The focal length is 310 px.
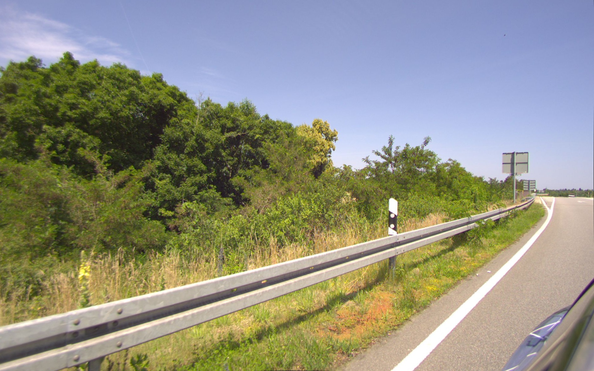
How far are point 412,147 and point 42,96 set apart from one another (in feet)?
96.0

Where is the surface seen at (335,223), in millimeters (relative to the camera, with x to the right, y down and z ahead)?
(1318, 1257, 9556)

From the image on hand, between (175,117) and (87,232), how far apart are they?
20466 mm

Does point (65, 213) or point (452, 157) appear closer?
point (65, 213)

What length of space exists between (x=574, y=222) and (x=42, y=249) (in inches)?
734

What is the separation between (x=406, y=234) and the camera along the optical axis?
9.04 meters

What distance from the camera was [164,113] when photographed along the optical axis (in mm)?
31735

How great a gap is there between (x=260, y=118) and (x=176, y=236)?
19.7 m

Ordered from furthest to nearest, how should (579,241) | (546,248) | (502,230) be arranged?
(502,230)
(579,241)
(546,248)

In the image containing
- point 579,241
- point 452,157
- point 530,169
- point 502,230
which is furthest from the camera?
point 452,157

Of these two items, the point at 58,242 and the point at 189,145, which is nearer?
the point at 58,242

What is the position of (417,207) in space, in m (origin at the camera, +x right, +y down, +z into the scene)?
(5.84, 1.16, 14.46)

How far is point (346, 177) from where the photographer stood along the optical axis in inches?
414

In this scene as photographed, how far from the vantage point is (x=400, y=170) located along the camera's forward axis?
22359mm

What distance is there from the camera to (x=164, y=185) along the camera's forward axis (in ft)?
74.5

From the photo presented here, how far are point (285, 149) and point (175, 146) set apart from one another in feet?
52.7

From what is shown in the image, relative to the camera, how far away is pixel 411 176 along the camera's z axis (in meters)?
26.2

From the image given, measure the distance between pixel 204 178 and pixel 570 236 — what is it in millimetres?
21047

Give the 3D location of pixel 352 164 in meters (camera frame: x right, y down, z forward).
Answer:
(2.30, -0.64, 11.95)

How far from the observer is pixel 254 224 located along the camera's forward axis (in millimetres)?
7399

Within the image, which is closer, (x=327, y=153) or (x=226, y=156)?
(x=226, y=156)

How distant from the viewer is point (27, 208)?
23.3 feet

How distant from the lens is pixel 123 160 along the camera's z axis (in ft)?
77.3
